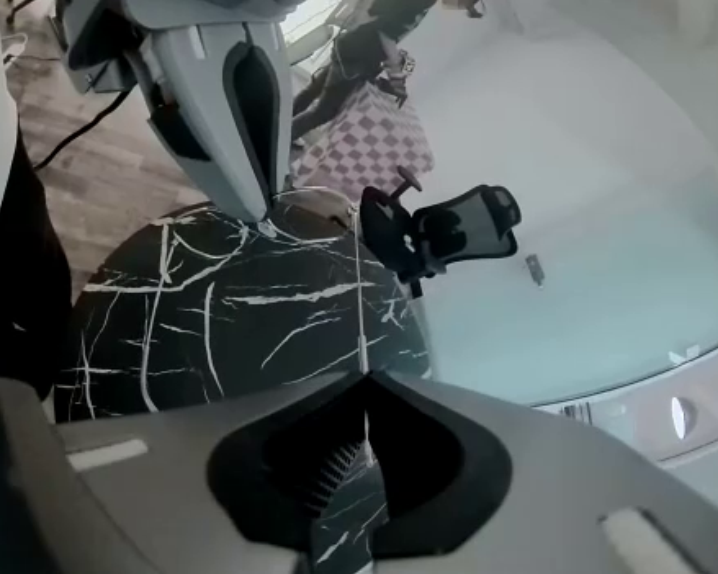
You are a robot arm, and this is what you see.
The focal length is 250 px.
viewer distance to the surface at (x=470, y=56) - 1.8 metres
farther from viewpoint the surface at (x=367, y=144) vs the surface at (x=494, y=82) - The surface at (x=494, y=82)
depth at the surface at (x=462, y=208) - 1.5 metres
